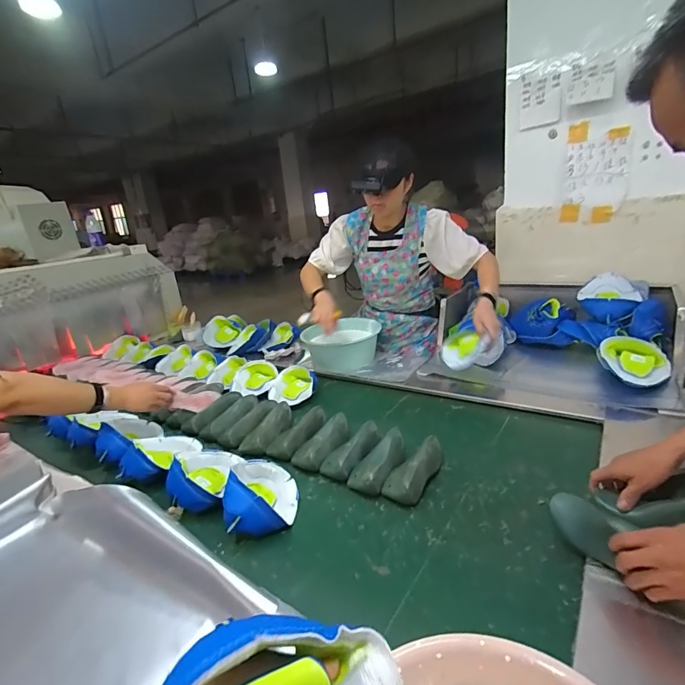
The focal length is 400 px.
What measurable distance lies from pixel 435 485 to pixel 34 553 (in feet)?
2.620

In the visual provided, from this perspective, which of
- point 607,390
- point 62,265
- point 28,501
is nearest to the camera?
point 28,501

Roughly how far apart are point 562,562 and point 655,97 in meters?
0.673

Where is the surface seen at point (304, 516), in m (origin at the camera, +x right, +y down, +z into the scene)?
(-0.080, 0.361, 0.830)

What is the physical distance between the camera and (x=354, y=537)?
29.93 inches

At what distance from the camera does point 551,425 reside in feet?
3.491

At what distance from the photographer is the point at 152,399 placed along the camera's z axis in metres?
1.128

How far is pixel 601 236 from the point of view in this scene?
1498 millimetres

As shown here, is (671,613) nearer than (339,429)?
Yes

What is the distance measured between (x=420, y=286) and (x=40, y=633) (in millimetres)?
1402

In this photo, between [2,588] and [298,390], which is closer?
[2,588]

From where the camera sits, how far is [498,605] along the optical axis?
1.942ft

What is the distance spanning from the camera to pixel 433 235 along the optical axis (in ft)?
4.681

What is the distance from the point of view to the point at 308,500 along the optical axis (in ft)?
2.873

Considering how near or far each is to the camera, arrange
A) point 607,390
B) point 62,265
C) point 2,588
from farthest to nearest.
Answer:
1. point 62,265
2. point 607,390
3. point 2,588

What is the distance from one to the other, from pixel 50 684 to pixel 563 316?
1590mm

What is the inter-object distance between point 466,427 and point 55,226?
2.560 metres

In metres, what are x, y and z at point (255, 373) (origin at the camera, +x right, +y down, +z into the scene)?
(-0.323, 0.116, 1.481)

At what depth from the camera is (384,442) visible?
95.7cm

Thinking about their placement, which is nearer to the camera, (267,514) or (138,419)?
(267,514)

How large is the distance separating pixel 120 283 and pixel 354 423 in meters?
1.506

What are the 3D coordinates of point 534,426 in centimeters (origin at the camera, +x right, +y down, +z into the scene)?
(51.0, 22.4, 106.6)

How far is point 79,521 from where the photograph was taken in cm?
85.3
